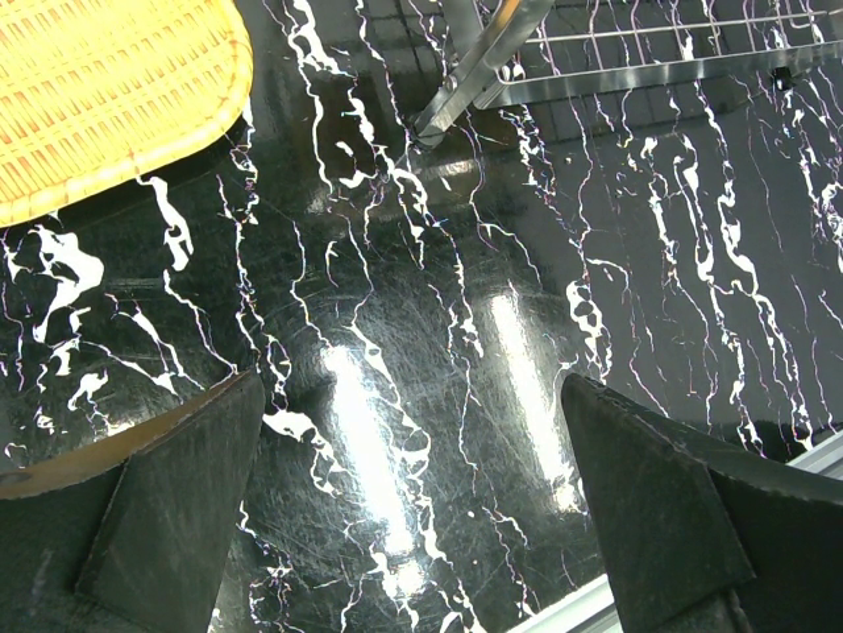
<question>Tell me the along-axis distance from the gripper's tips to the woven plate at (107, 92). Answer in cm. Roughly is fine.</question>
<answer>About 18 centimeters.</answer>
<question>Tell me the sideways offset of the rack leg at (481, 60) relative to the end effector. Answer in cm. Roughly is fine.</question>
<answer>3 centimeters to the right.</answer>
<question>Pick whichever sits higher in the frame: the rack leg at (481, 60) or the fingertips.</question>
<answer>The rack leg at (481, 60).</answer>
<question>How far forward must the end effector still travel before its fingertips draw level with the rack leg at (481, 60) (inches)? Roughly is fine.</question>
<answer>About 7 inches.</answer>
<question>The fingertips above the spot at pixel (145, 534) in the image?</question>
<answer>Yes.</answer>
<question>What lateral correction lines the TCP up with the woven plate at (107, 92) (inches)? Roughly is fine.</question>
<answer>6 inches to the left.</answer>
